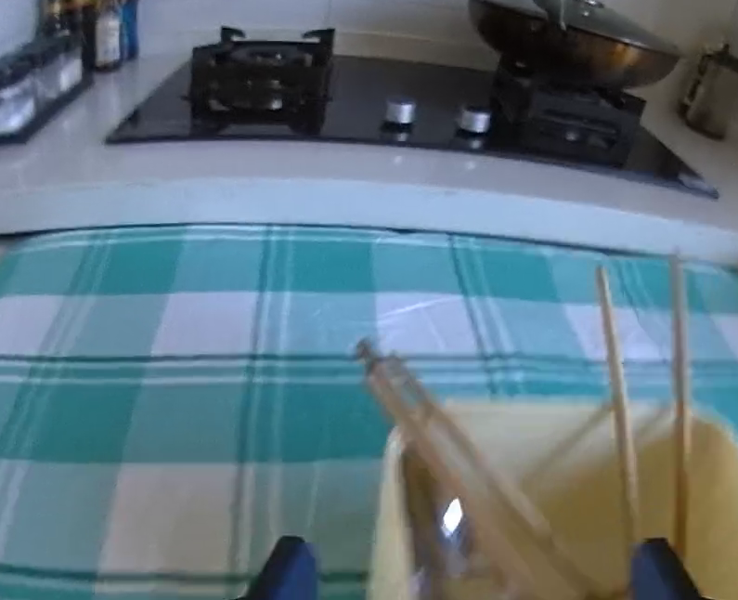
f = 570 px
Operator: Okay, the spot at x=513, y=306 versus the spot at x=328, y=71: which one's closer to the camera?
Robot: the spot at x=513, y=306
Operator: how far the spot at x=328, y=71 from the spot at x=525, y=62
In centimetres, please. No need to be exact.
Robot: 26 centimeters
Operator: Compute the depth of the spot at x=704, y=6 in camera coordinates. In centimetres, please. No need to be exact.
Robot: 92 centimeters
